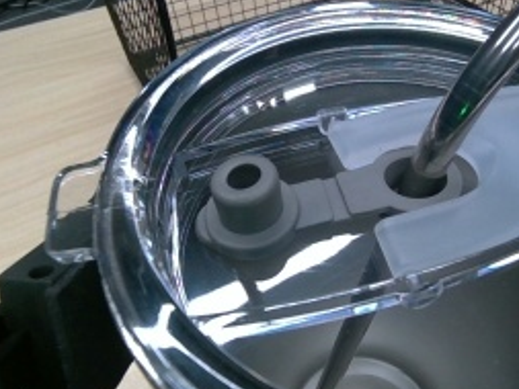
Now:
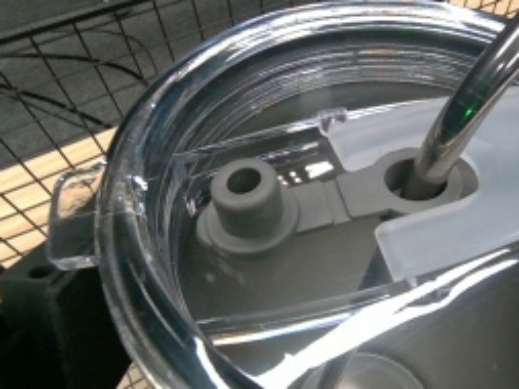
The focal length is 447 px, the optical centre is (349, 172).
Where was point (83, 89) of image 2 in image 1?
hidden
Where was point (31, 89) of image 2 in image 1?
hidden
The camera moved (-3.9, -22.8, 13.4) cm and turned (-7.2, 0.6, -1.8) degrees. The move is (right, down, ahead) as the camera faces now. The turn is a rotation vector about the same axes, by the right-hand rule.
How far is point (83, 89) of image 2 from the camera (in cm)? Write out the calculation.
Match in image 1: hidden, so can't triangulate
Estimated depth ≈ 123.9 cm
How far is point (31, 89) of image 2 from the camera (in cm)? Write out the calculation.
Match in image 1: hidden, so can't triangulate
Estimated depth ≈ 121.0 cm
